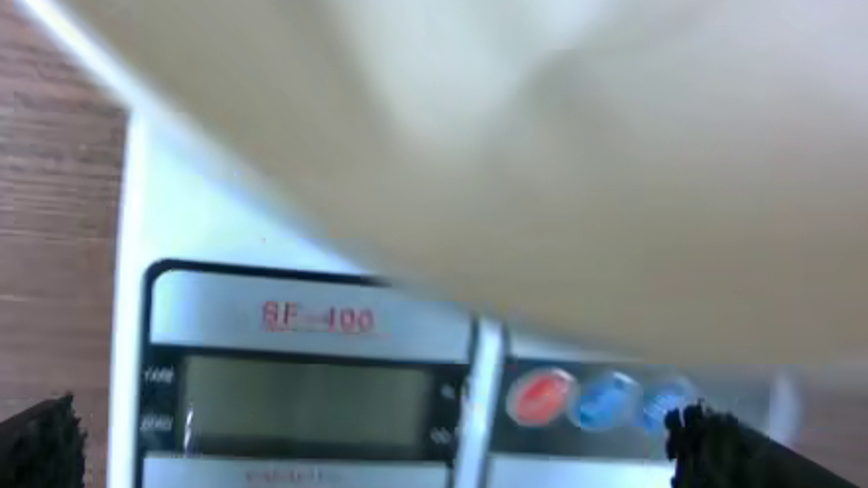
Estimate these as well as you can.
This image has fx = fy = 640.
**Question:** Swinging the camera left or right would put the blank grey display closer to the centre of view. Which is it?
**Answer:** left

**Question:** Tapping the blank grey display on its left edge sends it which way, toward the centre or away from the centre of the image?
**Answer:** toward the centre

